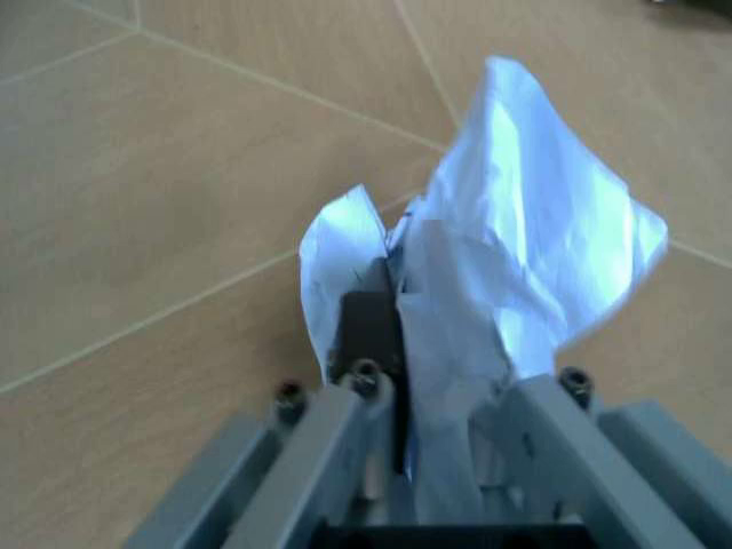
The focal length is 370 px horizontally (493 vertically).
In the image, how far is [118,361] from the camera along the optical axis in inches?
6.15

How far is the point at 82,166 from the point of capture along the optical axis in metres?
0.19

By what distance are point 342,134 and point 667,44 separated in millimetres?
171

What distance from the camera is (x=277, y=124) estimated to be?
19.0cm

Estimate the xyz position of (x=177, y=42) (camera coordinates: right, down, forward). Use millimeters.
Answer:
(-108, -102, 214)

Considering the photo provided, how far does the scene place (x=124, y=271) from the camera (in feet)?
0.56

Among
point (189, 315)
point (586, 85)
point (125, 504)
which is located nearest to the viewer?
point (125, 504)

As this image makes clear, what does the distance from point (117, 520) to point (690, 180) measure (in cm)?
26.1

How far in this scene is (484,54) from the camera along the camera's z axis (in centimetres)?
19.5

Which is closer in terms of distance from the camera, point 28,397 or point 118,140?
point 28,397

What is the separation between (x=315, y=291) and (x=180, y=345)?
70mm

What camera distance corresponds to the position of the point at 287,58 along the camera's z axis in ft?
0.67

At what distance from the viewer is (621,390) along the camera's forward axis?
138mm

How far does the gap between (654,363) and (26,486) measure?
24.8cm

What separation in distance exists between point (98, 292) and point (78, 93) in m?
0.10

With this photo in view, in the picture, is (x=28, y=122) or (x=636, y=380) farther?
(x=28, y=122)

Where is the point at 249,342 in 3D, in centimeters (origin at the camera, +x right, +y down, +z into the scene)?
(-4.7, 2.1, 15.5)

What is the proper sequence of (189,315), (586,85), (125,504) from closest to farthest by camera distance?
(125,504) < (189,315) < (586,85)

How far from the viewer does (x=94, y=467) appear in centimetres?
14.3

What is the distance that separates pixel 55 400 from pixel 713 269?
277 millimetres

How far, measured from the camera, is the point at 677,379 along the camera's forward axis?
0.14m

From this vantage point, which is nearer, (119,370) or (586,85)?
(119,370)

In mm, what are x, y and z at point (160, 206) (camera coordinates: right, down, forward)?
(-99, -25, 179)
